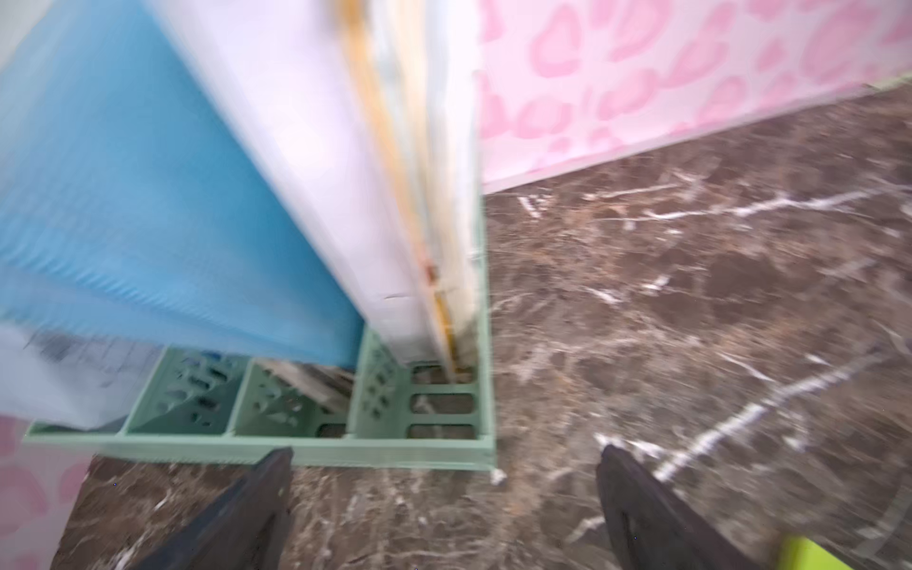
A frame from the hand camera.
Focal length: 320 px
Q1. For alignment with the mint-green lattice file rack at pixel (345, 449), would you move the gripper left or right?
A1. left

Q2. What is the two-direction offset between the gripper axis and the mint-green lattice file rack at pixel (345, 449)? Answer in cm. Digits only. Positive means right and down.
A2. (-6.1, 8.4)

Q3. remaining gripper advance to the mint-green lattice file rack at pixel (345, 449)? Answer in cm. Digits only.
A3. 6.9

